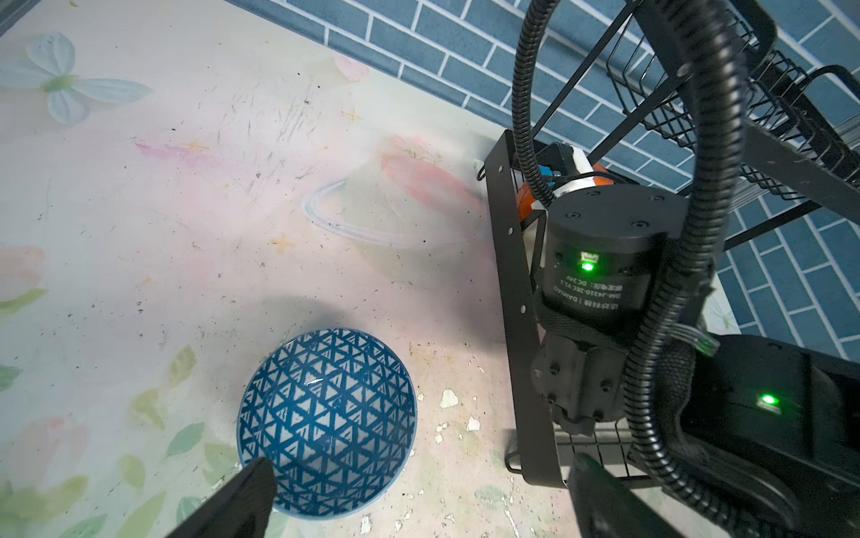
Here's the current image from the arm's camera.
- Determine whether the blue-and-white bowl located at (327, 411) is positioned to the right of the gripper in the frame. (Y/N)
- N.
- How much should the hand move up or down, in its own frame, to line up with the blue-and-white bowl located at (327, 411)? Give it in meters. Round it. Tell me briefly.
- It's 0.11 m down in the gripper's frame.
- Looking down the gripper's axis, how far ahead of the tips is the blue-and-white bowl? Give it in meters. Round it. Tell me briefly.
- Around 0.12 m to go.
